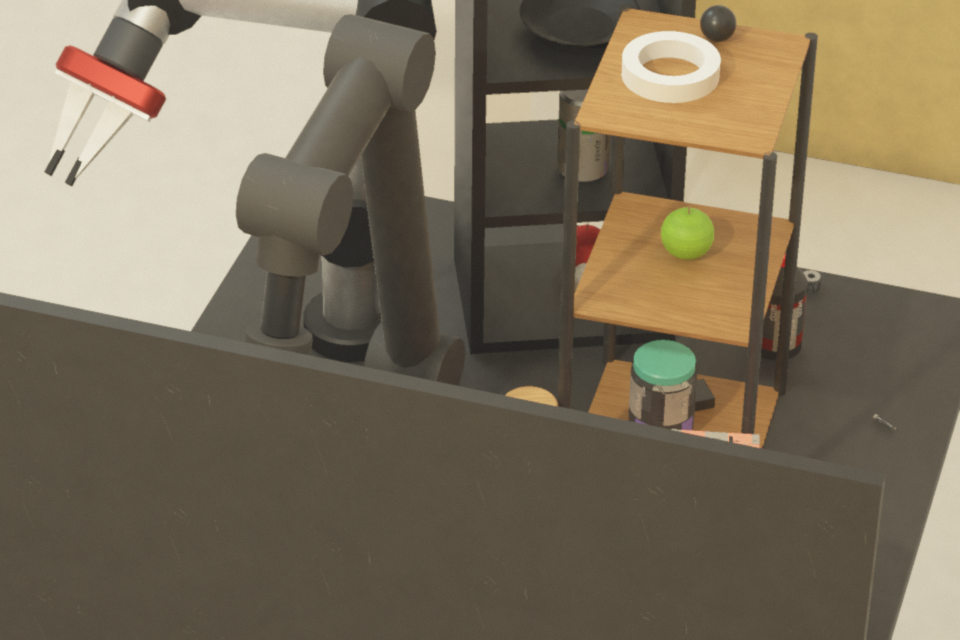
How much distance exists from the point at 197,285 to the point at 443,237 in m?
1.39

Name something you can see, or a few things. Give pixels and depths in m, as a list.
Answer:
- jar [663, 386]: 3.750 m

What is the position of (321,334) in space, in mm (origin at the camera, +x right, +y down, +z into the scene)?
(-204, 19, 3939)

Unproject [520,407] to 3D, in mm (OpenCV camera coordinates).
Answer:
(41, 89, 3104)

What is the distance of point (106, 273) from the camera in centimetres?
550.5

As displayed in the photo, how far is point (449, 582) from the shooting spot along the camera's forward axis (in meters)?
3.27

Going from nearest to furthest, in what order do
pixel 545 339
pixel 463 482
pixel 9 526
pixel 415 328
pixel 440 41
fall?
pixel 463 482, pixel 9 526, pixel 415 328, pixel 545 339, pixel 440 41

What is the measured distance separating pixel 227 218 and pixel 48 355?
2.40m

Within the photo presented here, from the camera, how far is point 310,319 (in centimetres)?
396.2

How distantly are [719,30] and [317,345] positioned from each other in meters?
0.73

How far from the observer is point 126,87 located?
3787mm

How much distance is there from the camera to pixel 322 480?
3241 mm

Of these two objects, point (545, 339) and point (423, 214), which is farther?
point (545, 339)

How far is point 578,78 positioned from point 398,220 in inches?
13.44

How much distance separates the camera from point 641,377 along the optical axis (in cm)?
375.7

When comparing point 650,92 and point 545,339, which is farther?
point 545,339

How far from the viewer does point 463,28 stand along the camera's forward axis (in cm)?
378.4

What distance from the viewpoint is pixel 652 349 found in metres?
3.78
